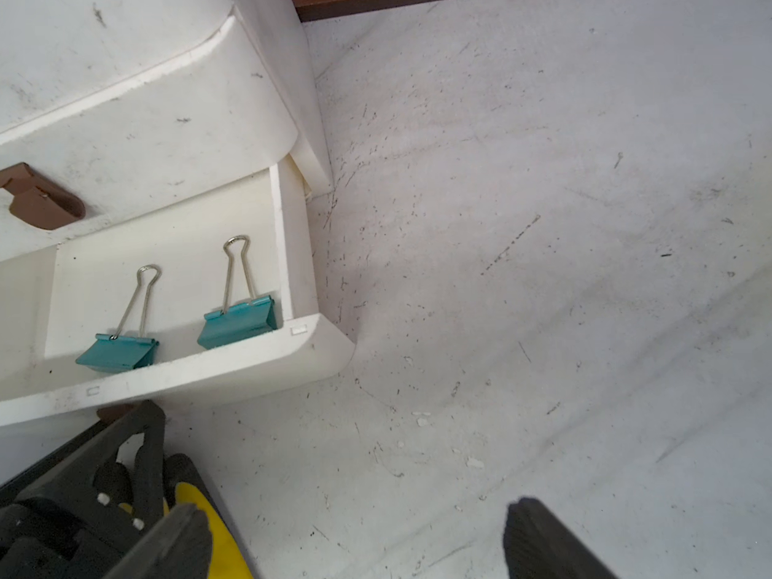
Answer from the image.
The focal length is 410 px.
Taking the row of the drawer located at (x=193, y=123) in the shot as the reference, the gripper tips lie below it.
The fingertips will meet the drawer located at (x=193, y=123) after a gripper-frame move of 0.081 metres to the left, 0.063 metres up and 0.157 metres forward.
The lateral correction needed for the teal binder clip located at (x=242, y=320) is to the left.
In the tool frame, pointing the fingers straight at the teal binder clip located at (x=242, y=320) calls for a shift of 0.076 metres to the left and 0.058 metres down.
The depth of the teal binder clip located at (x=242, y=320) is 0.283 metres.
